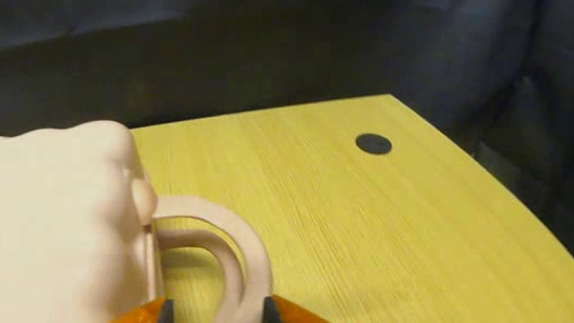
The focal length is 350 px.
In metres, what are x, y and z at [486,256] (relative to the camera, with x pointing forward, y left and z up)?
(0.305, -0.215, -0.110)

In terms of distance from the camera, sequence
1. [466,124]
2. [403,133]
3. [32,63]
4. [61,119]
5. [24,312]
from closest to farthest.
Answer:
[24,312]
[32,63]
[61,119]
[403,133]
[466,124]

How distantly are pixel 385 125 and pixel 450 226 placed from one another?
0.21m

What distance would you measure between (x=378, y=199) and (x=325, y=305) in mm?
152

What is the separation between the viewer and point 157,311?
124 mm

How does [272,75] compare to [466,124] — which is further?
[466,124]

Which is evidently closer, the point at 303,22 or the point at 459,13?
the point at 303,22

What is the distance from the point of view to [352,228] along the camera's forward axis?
327 mm

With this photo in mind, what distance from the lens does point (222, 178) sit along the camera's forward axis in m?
0.37

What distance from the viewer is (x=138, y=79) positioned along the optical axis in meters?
0.41

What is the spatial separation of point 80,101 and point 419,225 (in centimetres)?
45.0

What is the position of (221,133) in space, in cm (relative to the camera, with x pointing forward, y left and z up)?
(44.5, 8.6, 4.2)

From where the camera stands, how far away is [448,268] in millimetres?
292

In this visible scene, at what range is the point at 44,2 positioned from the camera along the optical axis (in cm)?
28.8

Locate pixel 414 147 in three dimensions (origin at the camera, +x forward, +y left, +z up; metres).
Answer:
(0.458, -0.180, 0.022)

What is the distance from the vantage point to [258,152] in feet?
1.37

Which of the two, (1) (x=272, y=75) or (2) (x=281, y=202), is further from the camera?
(1) (x=272, y=75)

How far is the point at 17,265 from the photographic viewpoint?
102 millimetres

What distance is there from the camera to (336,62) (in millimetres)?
502

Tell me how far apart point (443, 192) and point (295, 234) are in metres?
0.20

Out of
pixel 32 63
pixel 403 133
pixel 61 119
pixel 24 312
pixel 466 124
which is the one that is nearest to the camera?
pixel 24 312

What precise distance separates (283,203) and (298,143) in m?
0.12

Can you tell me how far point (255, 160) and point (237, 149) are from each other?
0.108 ft
